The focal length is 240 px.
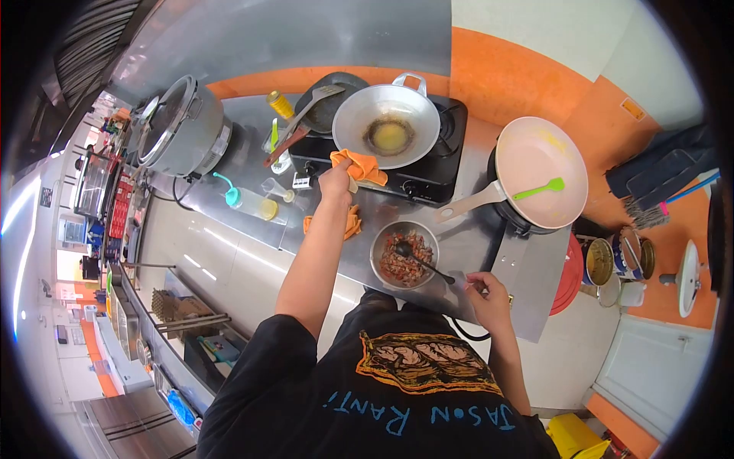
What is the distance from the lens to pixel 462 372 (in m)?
0.287

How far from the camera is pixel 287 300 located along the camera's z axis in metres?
0.406

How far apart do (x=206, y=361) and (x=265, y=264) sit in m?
0.949

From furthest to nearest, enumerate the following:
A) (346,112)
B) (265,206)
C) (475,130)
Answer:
(265,206) > (475,130) > (346,112)

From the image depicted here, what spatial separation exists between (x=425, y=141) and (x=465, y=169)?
26.2 centimetres

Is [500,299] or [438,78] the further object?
[438,78]

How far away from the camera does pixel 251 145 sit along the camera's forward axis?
1.061 meters

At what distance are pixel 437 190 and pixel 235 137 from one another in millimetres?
1056

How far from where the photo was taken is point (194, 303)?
1.776 meters

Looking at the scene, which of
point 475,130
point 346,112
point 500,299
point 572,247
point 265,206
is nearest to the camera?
point 500,299

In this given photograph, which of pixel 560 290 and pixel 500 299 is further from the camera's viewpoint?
pixel 560 290

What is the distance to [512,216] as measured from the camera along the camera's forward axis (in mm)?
541

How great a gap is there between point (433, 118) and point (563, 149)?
41.1 cm

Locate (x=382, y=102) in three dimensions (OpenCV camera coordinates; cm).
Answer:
(4.4, -39.1, 60.3)

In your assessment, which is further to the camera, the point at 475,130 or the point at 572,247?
the point at 572,247

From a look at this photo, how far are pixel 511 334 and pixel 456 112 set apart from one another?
0.644m

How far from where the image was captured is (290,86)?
106.8 cm

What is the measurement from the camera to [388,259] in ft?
2.348

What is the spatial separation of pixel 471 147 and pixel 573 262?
927 mm

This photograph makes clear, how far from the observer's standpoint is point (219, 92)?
1195 mm

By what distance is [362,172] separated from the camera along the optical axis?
1.654 ft

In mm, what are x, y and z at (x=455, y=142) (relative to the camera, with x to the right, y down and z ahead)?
(261, -283, 626)

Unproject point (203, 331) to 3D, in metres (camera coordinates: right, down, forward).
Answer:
(-1.453, 0.831, 1.604)
